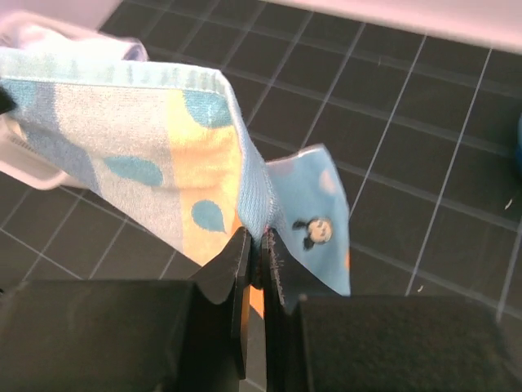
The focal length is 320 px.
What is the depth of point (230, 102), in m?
0.16
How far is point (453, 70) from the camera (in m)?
0.52
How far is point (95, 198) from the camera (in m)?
0.54
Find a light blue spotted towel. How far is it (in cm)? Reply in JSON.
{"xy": [151, 134], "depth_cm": 17.0}
